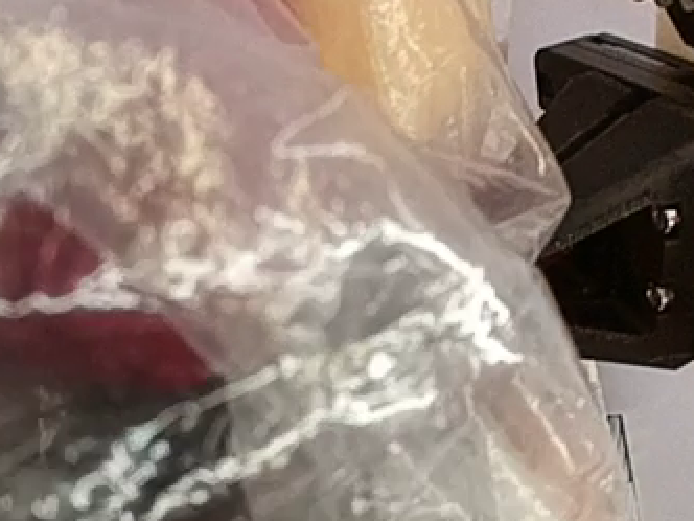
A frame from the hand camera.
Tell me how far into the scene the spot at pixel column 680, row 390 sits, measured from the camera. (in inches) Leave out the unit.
24.4
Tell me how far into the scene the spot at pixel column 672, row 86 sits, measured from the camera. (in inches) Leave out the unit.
6.2
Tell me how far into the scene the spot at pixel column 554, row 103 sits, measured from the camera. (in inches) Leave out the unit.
6.8
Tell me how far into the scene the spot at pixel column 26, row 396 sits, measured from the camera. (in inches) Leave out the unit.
4.3
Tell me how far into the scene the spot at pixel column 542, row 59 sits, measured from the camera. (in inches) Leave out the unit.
7.6
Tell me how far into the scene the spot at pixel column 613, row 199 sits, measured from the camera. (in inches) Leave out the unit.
5.7
